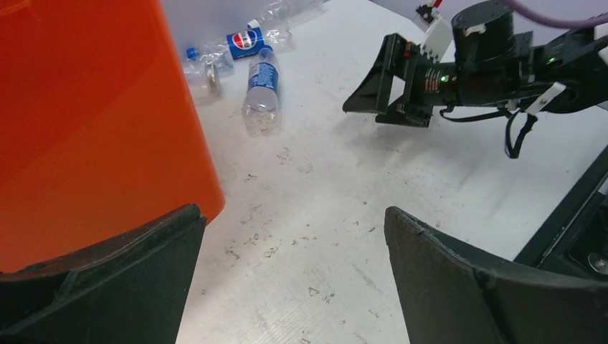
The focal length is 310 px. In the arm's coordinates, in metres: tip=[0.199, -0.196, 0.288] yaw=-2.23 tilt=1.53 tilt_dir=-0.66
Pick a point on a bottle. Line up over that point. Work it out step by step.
Bottle: pixel (260, 109)
Going straight down, the gripper lands at: (302, 327)
Gap right in the image ~ -0.076 m
Gap up in the image ~ 0.342 m
Image right, in the arm's axes = (cos(yaw), sin(yaw)) = (cos(-2.23), sin(-2.23)) = (-0.612, -0.790)
Image up, in the arm's axes = (-sin(yaw), cos(yaw)) = (0.790, -0.612)
Move = gap right * image right + gap up * image up = -0.076 * (-0.612, -0.790) + 0.342 * (0.790, -0.612) = (0.317, -0.149) m
Goal = tip + move = (0.199, -0.196) + (0.317, -0.149) = (0.516, -0.345) m
Distance to move = sqrt(0.317**2 + (-0.149)**2) = 0.350 m
Already lined up (within 0.02 m)? 0.350 >= 0.02, so no
